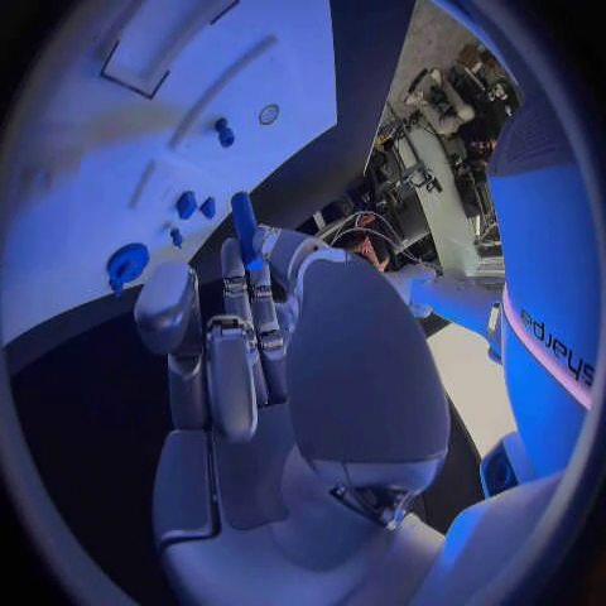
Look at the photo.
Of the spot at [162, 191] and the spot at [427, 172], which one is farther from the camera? the spot at [427, 172]
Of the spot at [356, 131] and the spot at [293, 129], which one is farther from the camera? the spot at [356, 131]
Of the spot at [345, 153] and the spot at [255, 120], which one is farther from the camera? the spot at [345, 153]
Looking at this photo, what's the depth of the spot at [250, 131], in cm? around 13.9 centimetres
